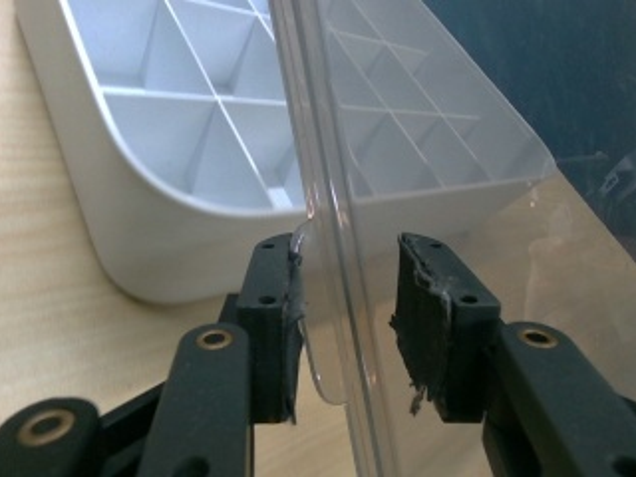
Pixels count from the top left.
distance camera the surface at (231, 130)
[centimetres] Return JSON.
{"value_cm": 18.7}
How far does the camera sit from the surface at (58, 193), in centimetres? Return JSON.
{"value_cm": 19.2}
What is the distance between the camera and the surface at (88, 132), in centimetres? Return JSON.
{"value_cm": 14.9}
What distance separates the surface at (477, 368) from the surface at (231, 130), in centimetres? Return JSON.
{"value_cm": 14.7}
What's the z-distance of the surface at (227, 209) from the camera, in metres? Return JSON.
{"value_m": 0.131}
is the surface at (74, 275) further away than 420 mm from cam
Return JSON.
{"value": false}
